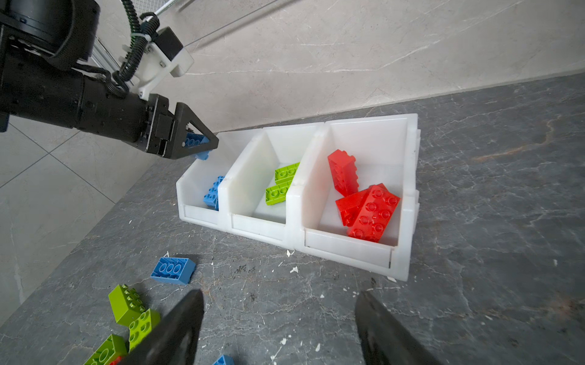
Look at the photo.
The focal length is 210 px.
<question>Could you check if the surface at <479, 279> is closer to the camera than 30 centimeters?</question>
<answer>yes</answer>
<question>Is it the case that the surface at <92, 255> is closer to the camera than the surface at <364, 168>?</question>
<answer>no</answer>
<question>Depth check: which is nearer the camera, the surface at <100, 344> or the surface at <331, 248>?</question>
<answer>the surface at <331, 248></answer>
<question>Assess if the surface at <187, 325> is at a larger distance from the camera than the surface at <188, 180>.</question>
<answer>no</answer>
<question>From the surface at <187, 325>, how far is the surface at <479, 279> in cm?</question>
<answer>25.7 centimeters</answer>
